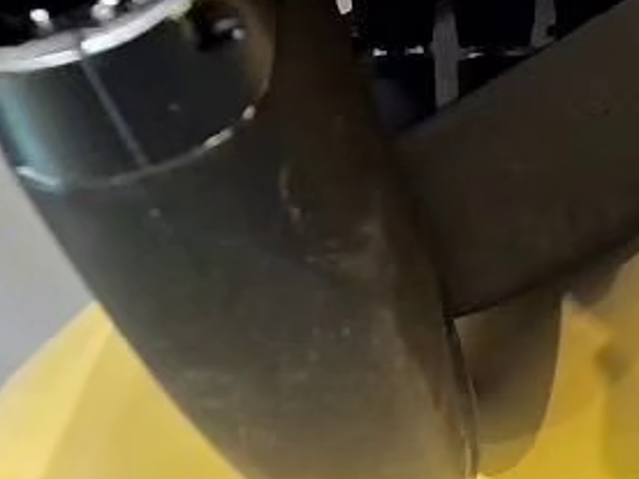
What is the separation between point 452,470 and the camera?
3.84 inches

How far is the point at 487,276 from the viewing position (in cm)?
9.6

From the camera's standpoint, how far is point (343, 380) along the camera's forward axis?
0.086 m

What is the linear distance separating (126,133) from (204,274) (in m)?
0.017

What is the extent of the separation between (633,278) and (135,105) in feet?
0.318

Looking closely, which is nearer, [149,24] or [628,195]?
[149,24]

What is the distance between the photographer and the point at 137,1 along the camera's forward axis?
0.206ft

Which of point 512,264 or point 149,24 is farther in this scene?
point 512,264

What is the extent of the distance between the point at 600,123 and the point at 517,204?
0.016 metres

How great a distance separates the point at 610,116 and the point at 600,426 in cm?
5.4

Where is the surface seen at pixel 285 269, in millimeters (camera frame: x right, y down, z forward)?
(-3, 3, 76)

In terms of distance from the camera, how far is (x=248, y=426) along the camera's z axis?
9.0 centimetres

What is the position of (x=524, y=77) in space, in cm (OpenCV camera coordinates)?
(2.6, -2.1, 8.6)

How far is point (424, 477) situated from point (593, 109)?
55 millimetres

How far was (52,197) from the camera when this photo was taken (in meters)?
0.074

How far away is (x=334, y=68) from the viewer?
0.073m

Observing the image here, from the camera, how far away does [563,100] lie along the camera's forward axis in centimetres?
8.8

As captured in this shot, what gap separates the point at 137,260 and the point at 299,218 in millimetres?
17

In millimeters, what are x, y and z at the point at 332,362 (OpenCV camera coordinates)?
(2, 14, 84)

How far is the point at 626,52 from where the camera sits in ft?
0.286
